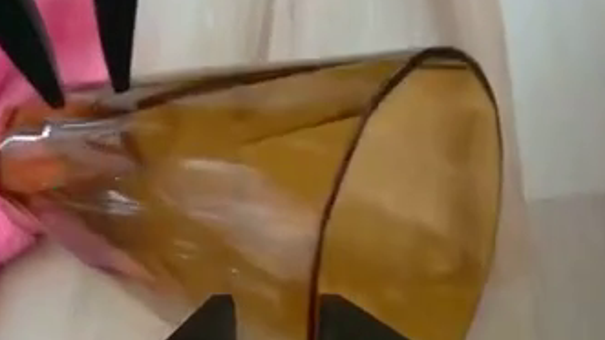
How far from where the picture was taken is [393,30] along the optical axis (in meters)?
0.243

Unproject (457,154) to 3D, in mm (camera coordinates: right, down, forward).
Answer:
(40, -4, 162)

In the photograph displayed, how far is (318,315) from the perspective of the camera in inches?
4.13

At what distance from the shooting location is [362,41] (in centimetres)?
24.6

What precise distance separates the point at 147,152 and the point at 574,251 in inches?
4.73

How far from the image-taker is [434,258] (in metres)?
0.165

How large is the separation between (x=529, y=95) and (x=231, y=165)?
0.121 m

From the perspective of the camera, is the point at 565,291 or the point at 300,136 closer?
the point at 300,136

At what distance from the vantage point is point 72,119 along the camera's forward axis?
0.543 feet

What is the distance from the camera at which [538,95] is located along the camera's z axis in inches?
8.03

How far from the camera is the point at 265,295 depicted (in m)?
0.118

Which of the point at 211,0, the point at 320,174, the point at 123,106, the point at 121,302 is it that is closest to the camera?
the point at 320,174

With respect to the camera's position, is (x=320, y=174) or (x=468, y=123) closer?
(x=320, y=174)

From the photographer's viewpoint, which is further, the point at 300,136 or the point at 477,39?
the point at 477,39

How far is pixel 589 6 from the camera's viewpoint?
0.706ft

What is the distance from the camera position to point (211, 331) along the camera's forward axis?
8.4 cm

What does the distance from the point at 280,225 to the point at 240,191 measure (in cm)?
1.3

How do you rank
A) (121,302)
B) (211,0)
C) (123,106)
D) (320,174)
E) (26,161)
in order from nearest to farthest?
(320,174), (123,106), (26,161), (121,302), (211,0)

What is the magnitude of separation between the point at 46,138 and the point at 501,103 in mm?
147

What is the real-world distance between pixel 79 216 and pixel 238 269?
61 mm

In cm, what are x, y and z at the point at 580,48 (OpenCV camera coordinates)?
(8.9, -3.9, 20.8)

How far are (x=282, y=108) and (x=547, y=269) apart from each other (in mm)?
95

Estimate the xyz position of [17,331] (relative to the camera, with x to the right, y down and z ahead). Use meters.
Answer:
(-0.121, 0.068, 0.233)
